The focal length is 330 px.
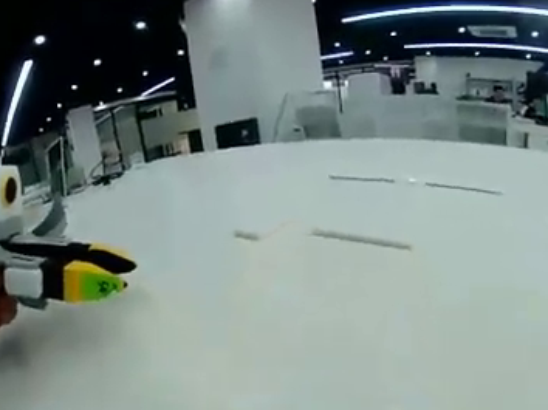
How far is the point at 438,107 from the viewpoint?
1.349m

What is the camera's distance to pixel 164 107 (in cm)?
634.3

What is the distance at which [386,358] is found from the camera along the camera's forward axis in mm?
150

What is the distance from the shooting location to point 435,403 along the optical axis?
0.373 ft

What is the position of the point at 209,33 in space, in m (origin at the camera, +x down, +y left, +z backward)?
(-1.789, 0.681, -3.006)

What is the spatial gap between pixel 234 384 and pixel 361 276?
0.425 ft

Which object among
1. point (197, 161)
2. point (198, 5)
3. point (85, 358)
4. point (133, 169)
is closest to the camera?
point (85, 358)

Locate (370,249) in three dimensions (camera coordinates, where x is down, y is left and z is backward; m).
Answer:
(0.038, -0.085, -0.278)

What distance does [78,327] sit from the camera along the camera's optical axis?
0.230 meters

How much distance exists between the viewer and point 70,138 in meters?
5.654

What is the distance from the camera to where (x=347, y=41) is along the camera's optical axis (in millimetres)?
5690

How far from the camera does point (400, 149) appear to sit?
86.9 cm

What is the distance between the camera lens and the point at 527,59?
14.420 feet

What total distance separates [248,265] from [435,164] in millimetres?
499

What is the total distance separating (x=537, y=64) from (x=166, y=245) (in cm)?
695.0

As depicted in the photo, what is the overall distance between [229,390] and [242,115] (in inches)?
124.21

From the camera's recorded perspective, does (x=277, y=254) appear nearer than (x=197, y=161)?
Yes

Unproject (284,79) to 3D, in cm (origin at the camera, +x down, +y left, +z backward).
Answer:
(-124.9, -7.4, -308.5)

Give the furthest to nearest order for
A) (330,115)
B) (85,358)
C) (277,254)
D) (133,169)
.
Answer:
(330,115), (133,169), (277,254), (85,358)

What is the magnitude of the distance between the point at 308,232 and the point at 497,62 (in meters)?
6.654

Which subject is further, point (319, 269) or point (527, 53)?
point (527, 53)

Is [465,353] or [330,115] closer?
[465,353]

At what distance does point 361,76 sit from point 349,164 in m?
2.060
